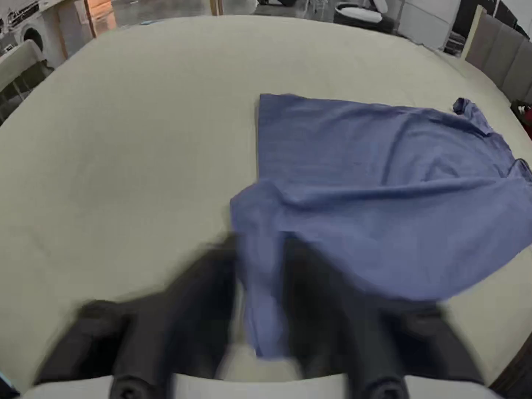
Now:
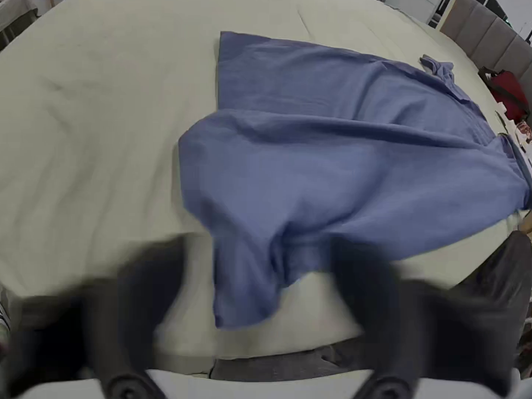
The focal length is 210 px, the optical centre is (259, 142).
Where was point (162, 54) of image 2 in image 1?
[152, 217]
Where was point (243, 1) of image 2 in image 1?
[256, 85]
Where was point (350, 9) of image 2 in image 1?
[382, 67]
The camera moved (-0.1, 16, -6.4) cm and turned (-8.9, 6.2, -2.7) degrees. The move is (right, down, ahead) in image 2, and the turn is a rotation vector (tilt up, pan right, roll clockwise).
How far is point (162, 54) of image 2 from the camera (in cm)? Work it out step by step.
Same point in image 1: (152, 217)
Lens distortion: too large to triangulate
Estimated depth ~ 24.7 cm
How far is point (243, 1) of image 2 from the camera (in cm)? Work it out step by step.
Same point in image 1: (256, 85)
Lens distortion: too large to triangulate
Estimated depth ~ 40.5 cm
